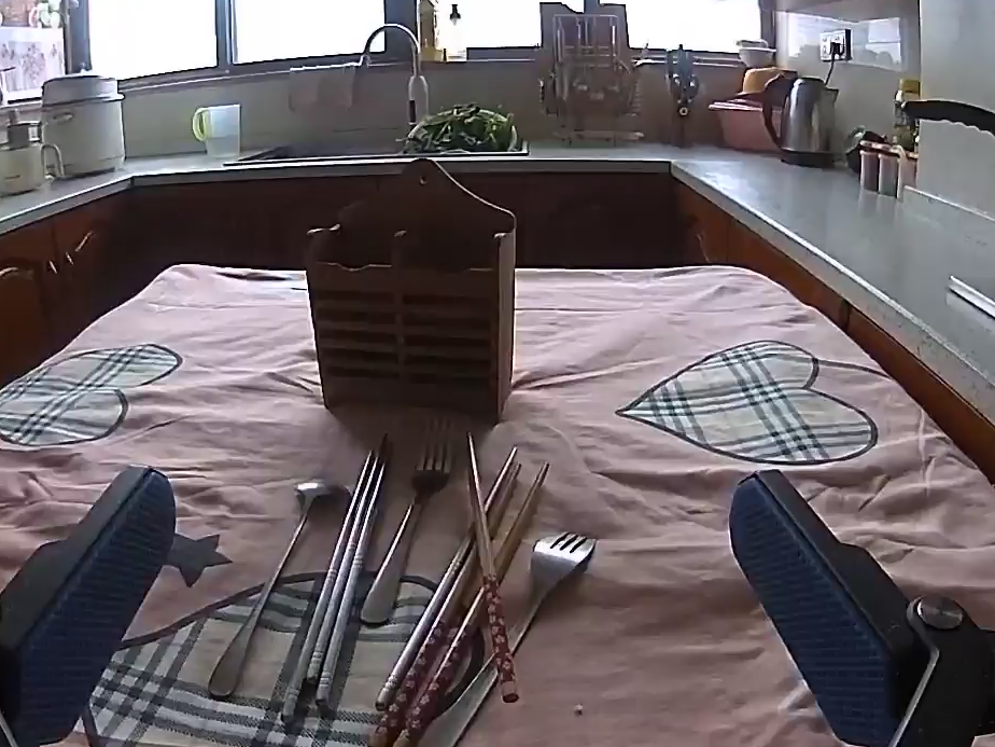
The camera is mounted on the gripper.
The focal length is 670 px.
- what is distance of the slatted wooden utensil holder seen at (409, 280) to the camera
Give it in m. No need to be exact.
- ~0.47m
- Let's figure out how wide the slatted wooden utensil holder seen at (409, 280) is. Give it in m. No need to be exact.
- ~0.15m
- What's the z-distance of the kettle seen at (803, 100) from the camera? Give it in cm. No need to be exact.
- ~145cm
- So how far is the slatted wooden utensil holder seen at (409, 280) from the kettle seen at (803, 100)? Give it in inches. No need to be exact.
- ~55in
